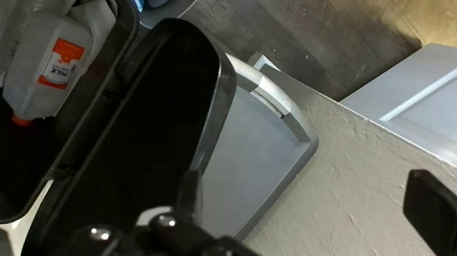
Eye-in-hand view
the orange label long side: 4 inches
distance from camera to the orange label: 30 inches
